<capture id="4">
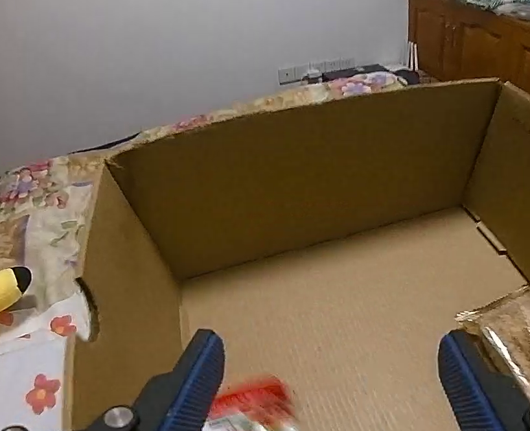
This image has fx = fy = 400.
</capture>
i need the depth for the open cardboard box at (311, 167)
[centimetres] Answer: 28.3
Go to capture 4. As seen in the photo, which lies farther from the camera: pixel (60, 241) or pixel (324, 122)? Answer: pixel (60, 241)
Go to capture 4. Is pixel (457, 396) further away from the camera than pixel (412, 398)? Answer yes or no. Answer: no
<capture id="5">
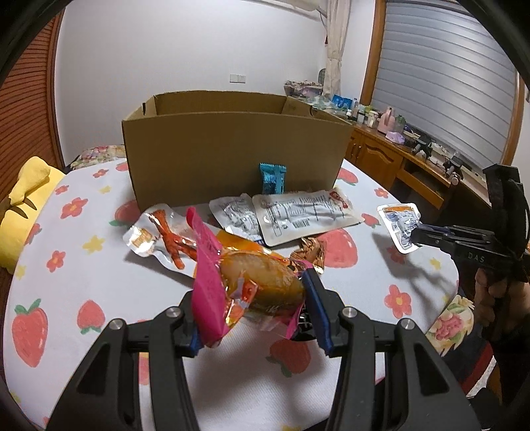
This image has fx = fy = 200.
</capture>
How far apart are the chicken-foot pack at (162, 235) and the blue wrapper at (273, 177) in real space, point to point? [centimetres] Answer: 14.8
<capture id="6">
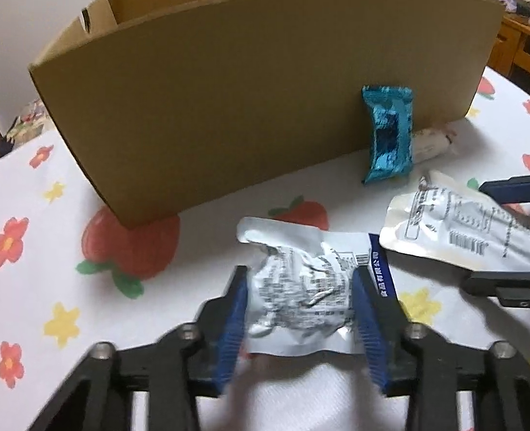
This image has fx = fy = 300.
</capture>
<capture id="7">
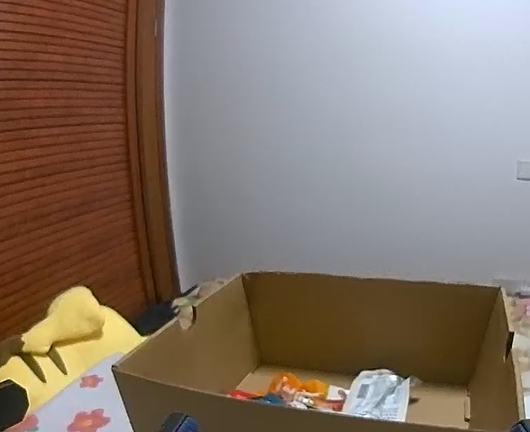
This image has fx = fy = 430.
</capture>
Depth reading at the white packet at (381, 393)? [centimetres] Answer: 37.9
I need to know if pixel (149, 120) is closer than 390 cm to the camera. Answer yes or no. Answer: yes
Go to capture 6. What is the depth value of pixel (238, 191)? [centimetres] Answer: 19.6
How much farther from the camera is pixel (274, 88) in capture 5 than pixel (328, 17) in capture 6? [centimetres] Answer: 179.9
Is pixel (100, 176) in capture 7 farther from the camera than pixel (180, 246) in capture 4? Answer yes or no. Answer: yes
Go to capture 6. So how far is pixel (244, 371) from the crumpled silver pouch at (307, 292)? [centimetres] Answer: 5.1
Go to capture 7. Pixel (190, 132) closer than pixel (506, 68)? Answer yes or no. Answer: no
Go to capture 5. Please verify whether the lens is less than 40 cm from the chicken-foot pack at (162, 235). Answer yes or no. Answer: yes
